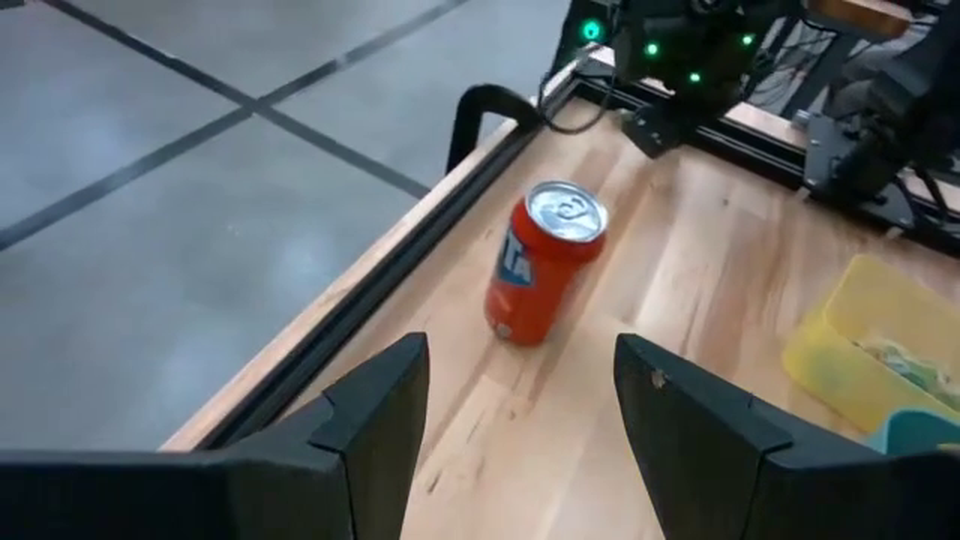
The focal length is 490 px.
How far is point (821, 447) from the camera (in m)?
0.06
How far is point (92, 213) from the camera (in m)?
1.47
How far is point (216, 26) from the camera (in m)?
2.32
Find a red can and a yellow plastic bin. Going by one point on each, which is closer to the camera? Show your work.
Red can: at (555, 239), depth ≈ 29.7 cm
Yellow plastic bin: at (881, 306), depth ≈ 43.1 cm
Compare the depths: 29.7 < 43.1
Closer: red can
